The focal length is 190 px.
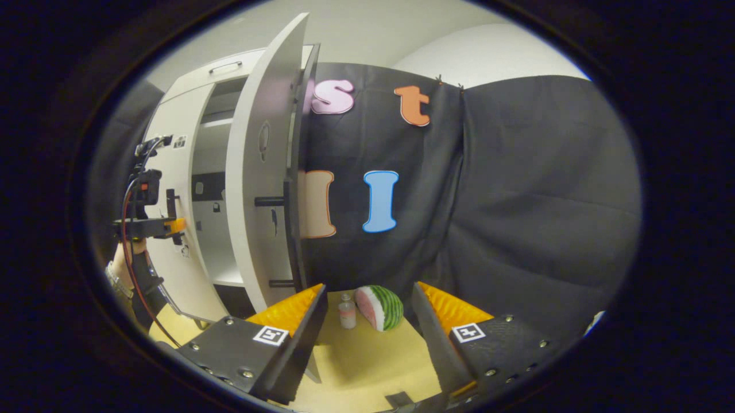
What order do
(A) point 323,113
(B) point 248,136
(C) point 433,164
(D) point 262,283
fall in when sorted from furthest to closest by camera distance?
1. (C) point 433,164
2. (A) point 323,113
3. (D) point 262,283
4. (B) point 248,136

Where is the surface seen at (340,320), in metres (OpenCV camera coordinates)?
(-0.129, 0.564, 0.691)

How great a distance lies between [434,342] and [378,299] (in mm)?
622

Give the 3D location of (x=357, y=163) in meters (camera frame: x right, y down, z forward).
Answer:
(-0.042, -0.205, 0.678)

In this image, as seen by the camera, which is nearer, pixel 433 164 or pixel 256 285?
pixel 256 285

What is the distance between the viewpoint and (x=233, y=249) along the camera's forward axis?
0.11m

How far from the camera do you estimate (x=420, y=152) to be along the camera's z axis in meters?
0.75

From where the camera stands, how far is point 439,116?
70.4 centimetres

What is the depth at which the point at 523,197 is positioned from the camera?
0.50 metres

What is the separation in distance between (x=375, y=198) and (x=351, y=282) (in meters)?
0.47

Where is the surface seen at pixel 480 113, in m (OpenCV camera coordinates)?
(0.526, -0.522, 0.630)

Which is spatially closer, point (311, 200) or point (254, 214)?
point (254, 214)

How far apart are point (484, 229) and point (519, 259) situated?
0.739 ft

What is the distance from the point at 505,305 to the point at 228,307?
1.04 metres

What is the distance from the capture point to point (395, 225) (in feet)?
2.65

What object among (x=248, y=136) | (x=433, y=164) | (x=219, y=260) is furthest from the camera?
(x=433, y=164)

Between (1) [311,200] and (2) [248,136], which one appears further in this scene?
(1) [311,200]

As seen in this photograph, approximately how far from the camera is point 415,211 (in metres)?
0.80

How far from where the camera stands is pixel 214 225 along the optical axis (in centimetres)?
49.3

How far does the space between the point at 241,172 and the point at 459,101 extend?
1000 millimetres

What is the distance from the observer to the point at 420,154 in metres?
0.75

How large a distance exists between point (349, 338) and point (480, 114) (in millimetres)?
1274

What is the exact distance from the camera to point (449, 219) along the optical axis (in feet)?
2.85
